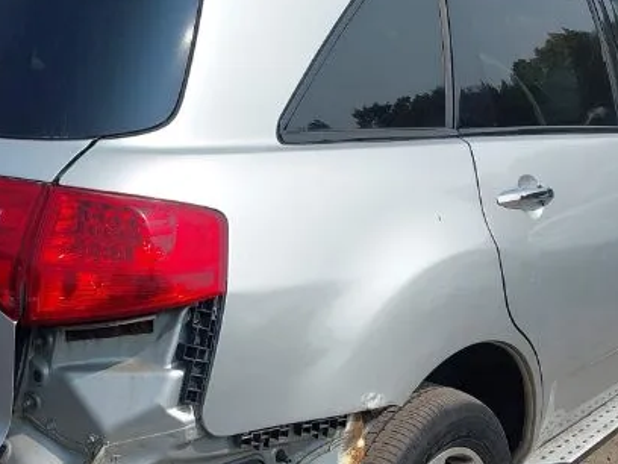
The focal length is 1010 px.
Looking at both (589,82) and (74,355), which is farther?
(589,82)

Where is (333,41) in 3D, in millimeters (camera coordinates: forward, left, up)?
(2292, -54, 425)

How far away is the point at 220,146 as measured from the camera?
1990 mm

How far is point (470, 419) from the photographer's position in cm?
246

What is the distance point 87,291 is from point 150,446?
31 centimetres

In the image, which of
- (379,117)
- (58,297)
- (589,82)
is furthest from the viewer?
(589,82)

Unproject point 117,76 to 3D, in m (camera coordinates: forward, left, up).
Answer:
(1.96, 0.37, 0.30)

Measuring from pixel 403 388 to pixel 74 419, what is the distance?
0.77 m

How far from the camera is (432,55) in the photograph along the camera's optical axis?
103 inches

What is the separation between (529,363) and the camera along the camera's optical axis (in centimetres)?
278

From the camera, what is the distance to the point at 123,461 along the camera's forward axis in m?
1.80

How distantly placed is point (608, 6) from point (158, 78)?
80.3 inches

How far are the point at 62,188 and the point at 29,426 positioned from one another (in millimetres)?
444

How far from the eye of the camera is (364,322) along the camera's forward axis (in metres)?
2.11

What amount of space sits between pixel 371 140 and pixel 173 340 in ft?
2.43

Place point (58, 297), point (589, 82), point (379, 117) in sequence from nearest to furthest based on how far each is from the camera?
point (58, 297)
point (379, 117)
point (589, 82)

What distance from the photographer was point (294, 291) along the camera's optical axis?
199 centimetres

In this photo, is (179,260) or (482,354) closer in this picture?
(179,260)

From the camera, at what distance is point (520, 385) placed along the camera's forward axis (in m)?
2.86

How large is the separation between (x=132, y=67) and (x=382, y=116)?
0.68 meters

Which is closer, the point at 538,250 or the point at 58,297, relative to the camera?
the point at 58,297

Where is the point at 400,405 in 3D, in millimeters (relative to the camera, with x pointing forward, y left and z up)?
(2263, -202, -386)

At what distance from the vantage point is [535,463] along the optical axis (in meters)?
2.97
